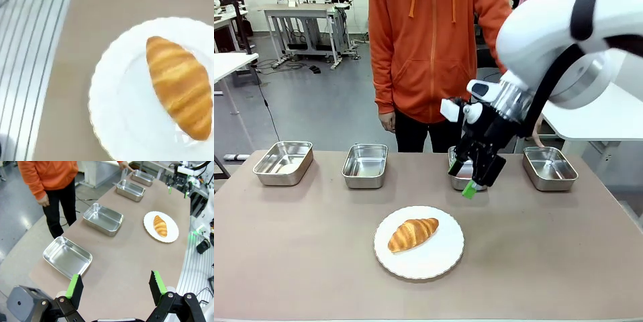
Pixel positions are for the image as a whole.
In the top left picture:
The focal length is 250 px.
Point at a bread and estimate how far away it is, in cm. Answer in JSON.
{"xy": [180, 87], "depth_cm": 28.5}
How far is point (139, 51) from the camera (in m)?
0.345
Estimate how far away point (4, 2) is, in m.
0.611
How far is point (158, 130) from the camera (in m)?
0.325
